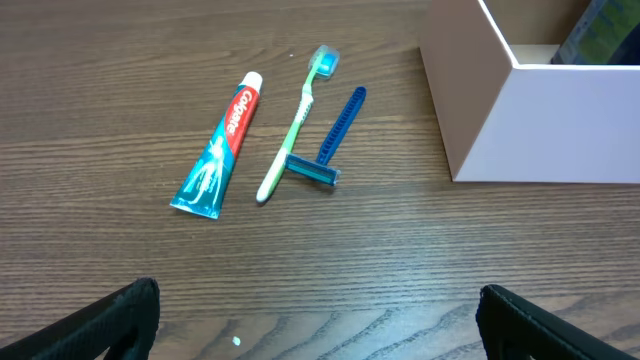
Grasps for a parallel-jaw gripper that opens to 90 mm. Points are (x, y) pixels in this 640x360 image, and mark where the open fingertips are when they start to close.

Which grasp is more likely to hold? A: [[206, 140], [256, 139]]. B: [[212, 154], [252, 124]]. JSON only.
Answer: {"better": "A", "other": "too_narrow"}

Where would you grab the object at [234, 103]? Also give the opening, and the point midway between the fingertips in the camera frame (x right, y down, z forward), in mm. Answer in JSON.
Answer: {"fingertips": [[209, 134], [257, 144]], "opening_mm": 44, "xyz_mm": [-74, -35, 272]}

